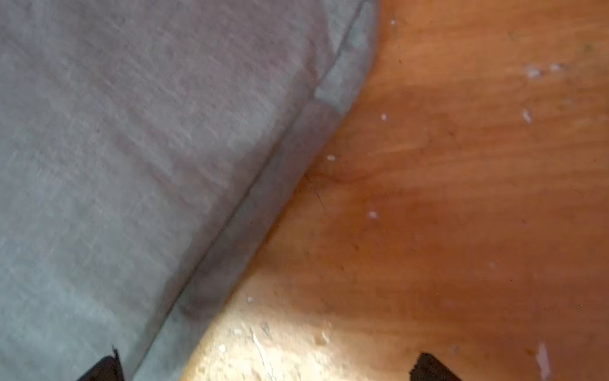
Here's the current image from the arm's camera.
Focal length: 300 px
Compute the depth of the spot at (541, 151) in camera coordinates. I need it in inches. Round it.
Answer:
The depth is 5 inches.
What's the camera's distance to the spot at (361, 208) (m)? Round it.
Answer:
It's roughly 0.13 meters from the lens.
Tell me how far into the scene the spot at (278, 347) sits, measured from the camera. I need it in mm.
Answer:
131 millimeters from the camera.
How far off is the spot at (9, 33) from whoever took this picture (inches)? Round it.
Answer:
Roughly 4 inches.
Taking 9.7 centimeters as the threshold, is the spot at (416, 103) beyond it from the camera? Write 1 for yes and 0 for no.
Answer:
1
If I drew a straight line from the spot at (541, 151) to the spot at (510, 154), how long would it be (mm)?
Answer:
10 millimeters
